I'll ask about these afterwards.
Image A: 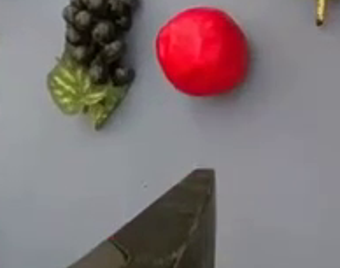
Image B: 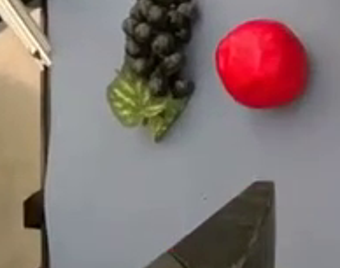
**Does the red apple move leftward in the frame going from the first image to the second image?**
no

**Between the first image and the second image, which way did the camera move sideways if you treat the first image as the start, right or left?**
left

